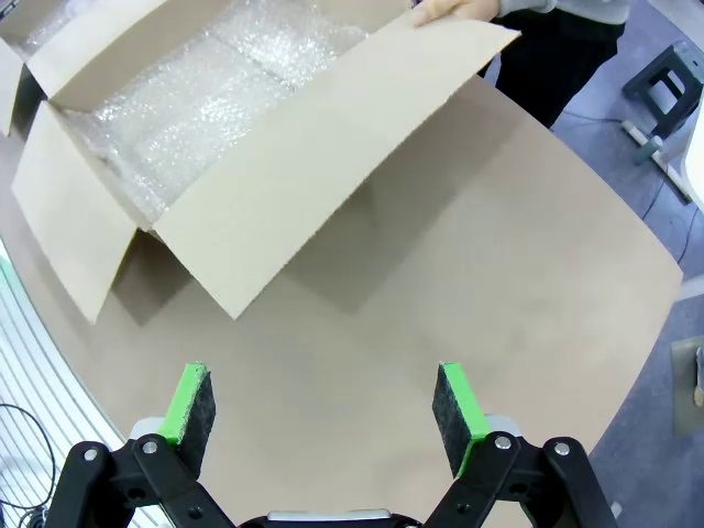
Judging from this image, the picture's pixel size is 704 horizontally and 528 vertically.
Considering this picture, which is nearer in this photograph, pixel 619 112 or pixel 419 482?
pixel 419 482

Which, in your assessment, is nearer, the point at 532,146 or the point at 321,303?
the point at 321,303

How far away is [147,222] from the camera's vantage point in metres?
0.338

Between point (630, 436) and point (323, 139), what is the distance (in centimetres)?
156.7

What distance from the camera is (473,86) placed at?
17.70 inches

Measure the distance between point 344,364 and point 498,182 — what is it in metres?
0.259

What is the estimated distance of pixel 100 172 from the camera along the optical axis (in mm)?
330

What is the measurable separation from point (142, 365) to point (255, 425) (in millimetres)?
136

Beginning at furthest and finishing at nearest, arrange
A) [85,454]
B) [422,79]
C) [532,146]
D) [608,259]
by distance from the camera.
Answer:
[532,146] > [608,259] > [422,79] > [85,454]

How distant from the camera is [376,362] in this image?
1.219 feet

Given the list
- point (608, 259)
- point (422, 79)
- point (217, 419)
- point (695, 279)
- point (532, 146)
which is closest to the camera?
point (422, 79)

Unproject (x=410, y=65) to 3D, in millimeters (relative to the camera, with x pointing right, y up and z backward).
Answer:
(53, 190, -330)

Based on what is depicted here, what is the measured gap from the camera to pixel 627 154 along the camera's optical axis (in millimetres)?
1438

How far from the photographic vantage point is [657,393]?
1205 mm

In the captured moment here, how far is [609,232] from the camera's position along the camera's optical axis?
1.336 feet

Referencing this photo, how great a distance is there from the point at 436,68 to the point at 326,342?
0.277 m

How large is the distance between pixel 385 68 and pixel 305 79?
13.7cm

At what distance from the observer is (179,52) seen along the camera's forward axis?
0.423 metres

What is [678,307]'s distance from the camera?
130.0cm

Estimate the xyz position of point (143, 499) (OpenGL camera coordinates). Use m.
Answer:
(-0.057, -0.062, -0.085)

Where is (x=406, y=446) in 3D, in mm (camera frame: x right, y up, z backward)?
(51, -167, -353)

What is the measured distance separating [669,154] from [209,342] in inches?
76.22
